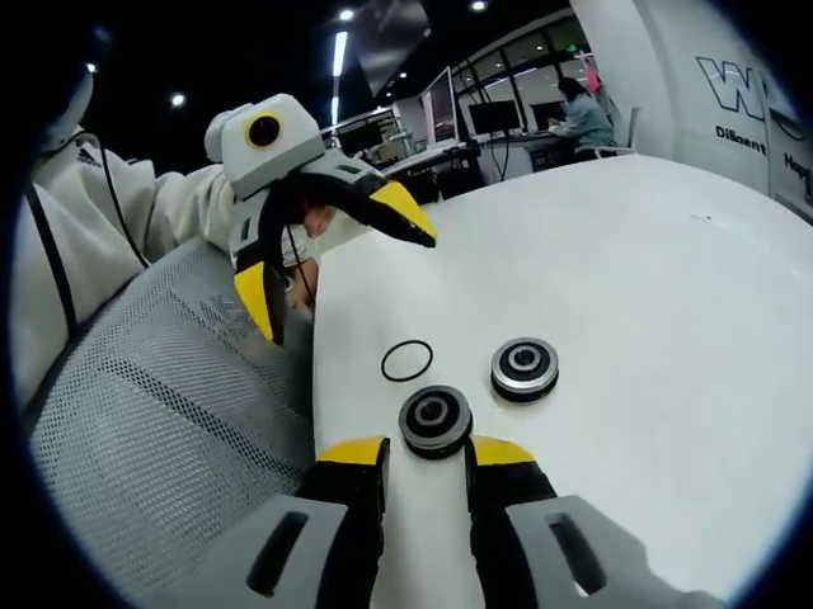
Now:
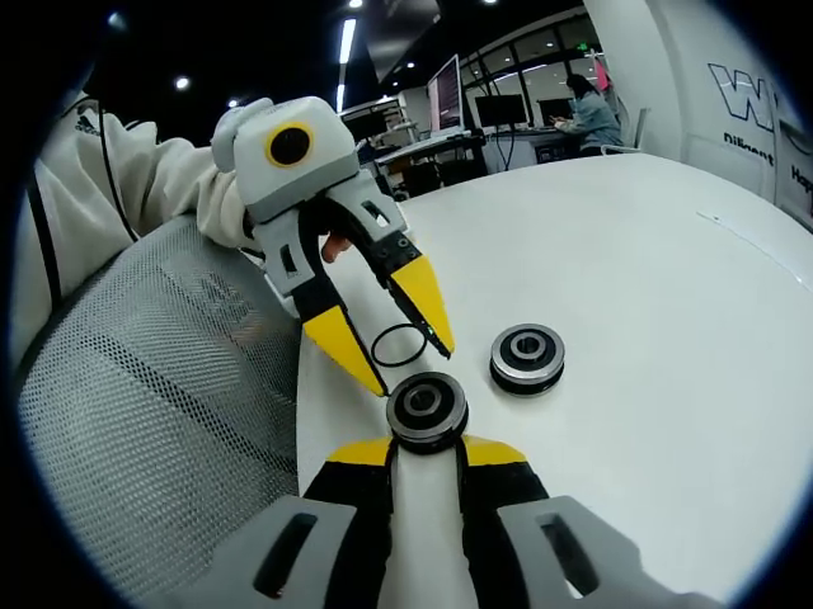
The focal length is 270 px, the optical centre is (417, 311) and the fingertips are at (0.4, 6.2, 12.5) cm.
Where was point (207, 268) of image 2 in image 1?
[217, 290]
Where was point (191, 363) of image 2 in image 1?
[211, 384]
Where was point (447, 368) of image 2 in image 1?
[452, 381]
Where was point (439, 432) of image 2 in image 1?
[446, 440]
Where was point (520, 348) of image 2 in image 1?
[517, 361]
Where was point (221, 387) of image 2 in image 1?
[241, 406]
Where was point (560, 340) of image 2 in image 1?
[554, 352]
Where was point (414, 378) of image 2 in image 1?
[423, 391]
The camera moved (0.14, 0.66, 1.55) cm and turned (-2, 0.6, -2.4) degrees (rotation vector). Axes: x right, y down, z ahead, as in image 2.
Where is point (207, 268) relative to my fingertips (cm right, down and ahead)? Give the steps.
Match in image 1: (217, 290)
Lens distortion: too large to triangulate
Depth by eye: about 20.2 cm
Right of the camera: about -20.6 cm
Down from the camera: about -4.3 cm
From the fingertips = (right, down, depth) - fingertips = (-20.6, -4.3, 20.2) - (0.4, 6.2, 12.5) = (-21.0, -10.5, 7.7) cm
Between the fingers? no
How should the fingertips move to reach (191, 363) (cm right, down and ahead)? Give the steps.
Match in image 1: (211, 384)
Lens distortion: too large to triangulate
Depth by eye: about 13.7 cm
Right of the camera: about -16.0 cm
Down from the camera: about 3.7 cm
From the fingertips = (right, down, depth) - fingertips = (-16.0, 3.7, 13.7) - (0.4, 6.2, 12.5) = (-16.4, -2.5, 1.2) cm
Between the fingers? no
